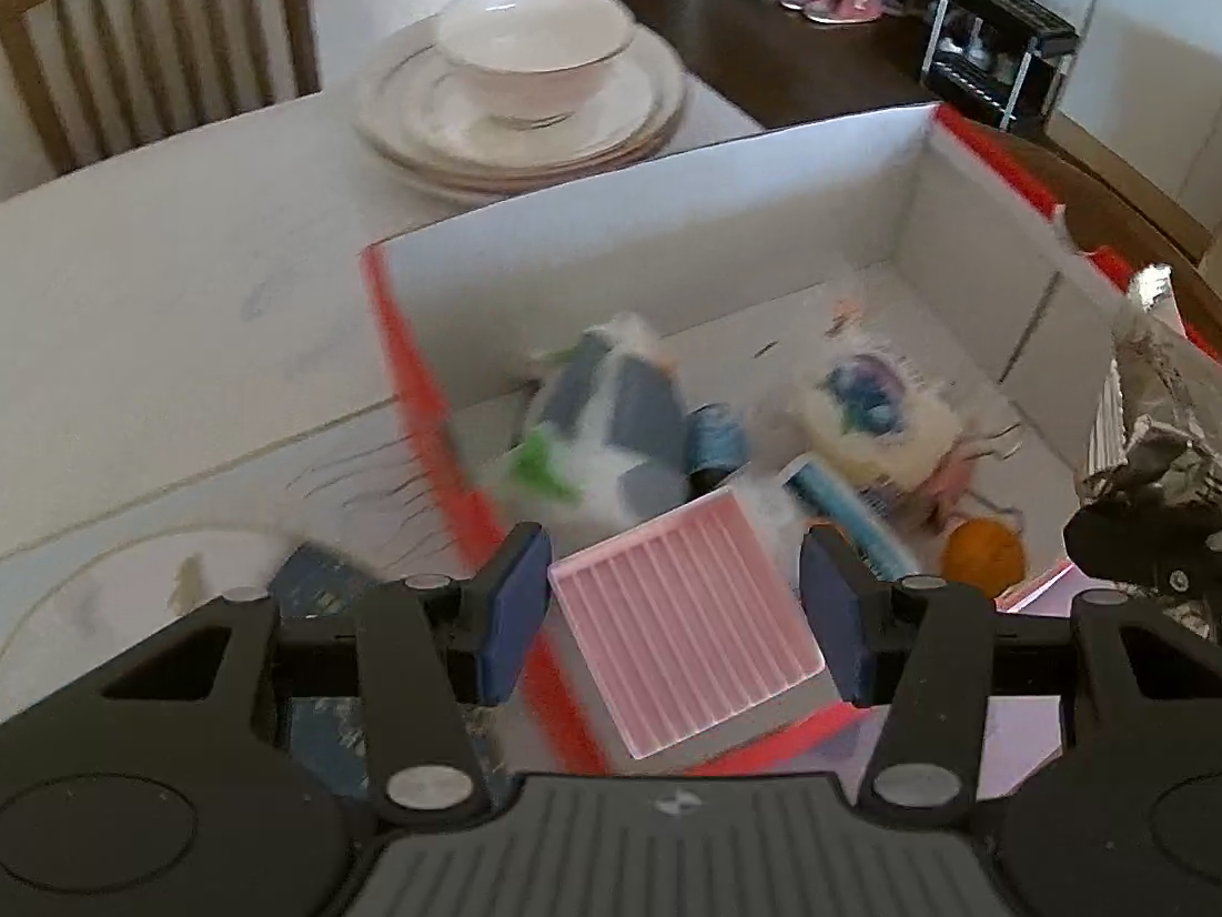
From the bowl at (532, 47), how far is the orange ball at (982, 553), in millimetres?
338 mm.
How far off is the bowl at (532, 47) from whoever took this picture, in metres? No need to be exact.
0.43 m.
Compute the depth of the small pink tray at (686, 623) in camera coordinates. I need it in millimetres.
151 mm.
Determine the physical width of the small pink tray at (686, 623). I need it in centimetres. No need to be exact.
4 cm.
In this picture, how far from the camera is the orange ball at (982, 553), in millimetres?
307 mm.
